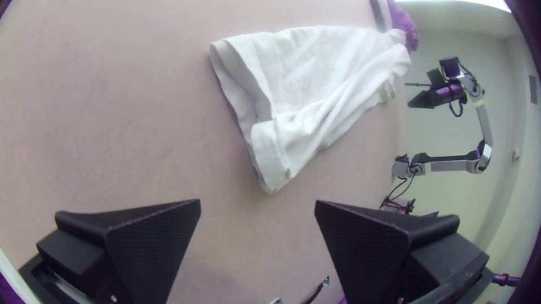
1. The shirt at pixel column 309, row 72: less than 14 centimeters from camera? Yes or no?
no
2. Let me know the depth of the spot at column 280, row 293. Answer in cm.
That's 27.2 centimeters.
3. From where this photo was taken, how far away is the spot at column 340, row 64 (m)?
About 0.244 meters.
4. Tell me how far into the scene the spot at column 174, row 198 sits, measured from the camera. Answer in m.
The depth is 0.152 meters.
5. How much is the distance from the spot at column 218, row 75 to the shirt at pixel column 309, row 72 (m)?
They're about 0.115 meters apart.
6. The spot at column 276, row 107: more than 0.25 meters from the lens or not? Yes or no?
no
